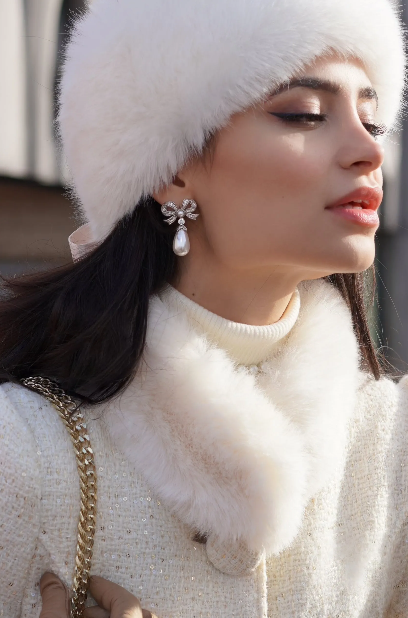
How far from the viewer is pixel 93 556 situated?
1.47 meters

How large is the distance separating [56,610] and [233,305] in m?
0.47

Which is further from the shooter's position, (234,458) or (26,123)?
(26,123)

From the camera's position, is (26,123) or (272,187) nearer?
(272,187)

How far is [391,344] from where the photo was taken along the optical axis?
6826 millimetres

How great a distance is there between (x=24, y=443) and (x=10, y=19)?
388 cm

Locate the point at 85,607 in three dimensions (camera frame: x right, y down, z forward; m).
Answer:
(-0.13, 0.34, 1.43)

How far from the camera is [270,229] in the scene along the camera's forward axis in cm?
153

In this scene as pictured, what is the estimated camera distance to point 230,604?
1.52 m

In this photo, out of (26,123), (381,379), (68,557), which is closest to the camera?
(68,557)

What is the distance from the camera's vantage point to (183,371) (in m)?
1.53

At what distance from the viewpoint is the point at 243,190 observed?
156 cm

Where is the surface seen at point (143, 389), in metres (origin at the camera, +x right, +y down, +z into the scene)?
(-0.07, 0.10, 1.56)

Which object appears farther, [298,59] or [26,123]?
[26,123]

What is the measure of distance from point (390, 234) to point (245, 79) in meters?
5.55

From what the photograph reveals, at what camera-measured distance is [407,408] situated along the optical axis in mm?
1742

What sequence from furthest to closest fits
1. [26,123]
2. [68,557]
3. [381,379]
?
[26,123], [381,379], [68,557]

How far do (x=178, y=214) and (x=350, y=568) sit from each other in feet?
1.68

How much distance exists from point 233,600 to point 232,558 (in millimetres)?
51

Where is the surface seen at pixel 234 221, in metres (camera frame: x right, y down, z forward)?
(0.04, -0.11, 1.57)

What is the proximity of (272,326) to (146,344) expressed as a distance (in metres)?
0.18

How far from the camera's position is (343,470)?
167cm

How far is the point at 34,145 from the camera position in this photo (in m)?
5.19
